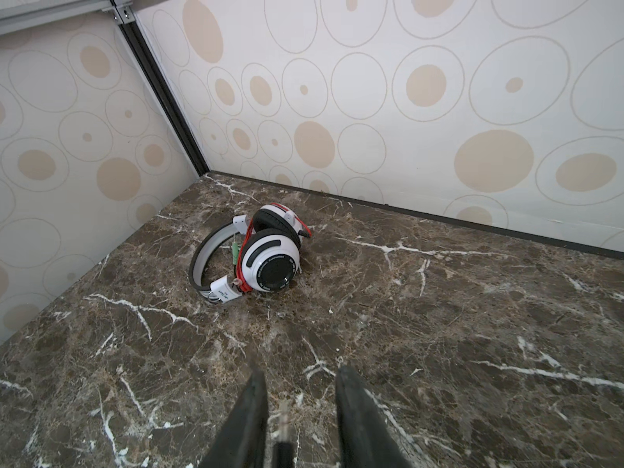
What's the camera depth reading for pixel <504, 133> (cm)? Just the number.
39.6
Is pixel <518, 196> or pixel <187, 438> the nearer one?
pixel <187, 438>
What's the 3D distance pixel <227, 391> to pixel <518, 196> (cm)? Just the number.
53.1
